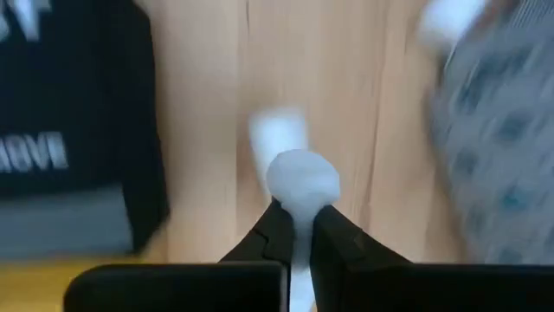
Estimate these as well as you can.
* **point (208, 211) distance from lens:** 19.0 cm.
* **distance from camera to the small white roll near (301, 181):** 9.7 cm.
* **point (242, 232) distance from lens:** 19.5 cm.
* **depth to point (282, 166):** 10.2 cm.
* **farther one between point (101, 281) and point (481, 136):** Point (481, 136).
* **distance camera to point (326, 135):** 18.8 cm.
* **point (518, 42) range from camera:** 14.8 cm.
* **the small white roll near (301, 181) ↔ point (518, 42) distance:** 14.9 cm.
